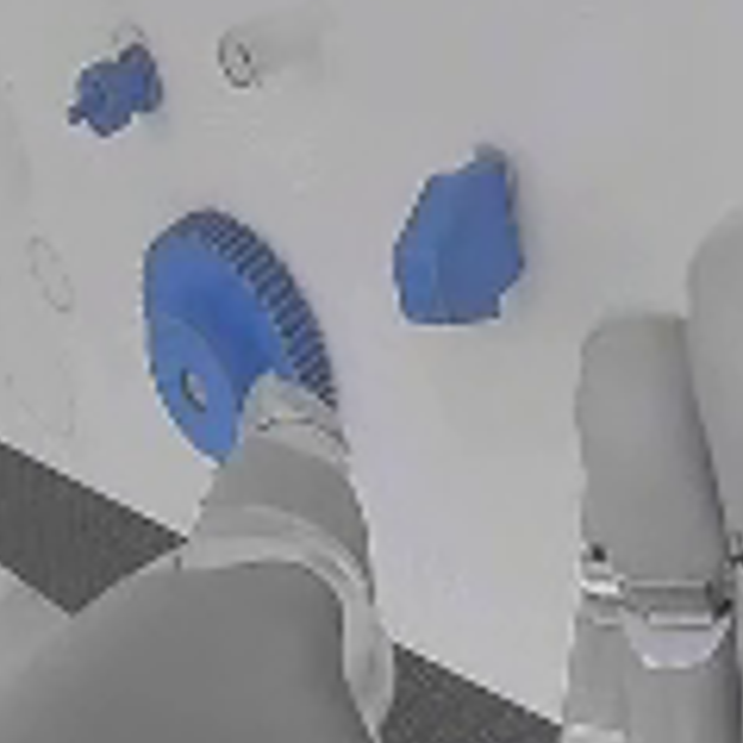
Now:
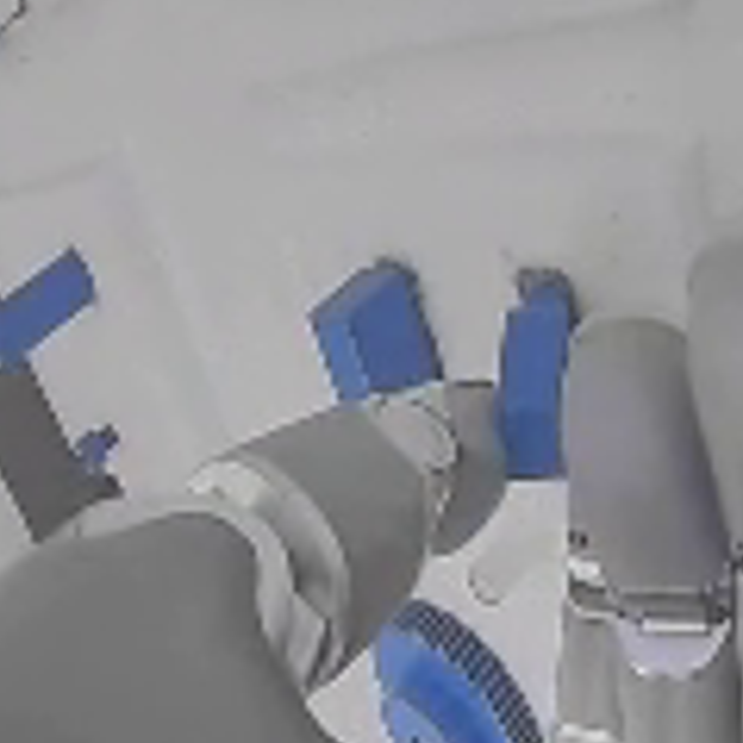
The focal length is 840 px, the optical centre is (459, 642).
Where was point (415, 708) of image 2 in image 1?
[188, 329]
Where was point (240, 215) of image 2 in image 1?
out of view
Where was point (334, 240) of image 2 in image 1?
out of view
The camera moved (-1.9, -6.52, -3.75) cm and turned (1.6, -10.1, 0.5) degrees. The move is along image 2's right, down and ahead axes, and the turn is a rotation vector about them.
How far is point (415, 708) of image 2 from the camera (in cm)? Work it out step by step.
Match in image 1: (188, 329)
Lens distortion: too large to triangulate
Depth by eye: about 22.9 cm
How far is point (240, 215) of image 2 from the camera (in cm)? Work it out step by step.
Match in image 1: out of view, so can't triangulate
Depth by eye: about 18.5 cm
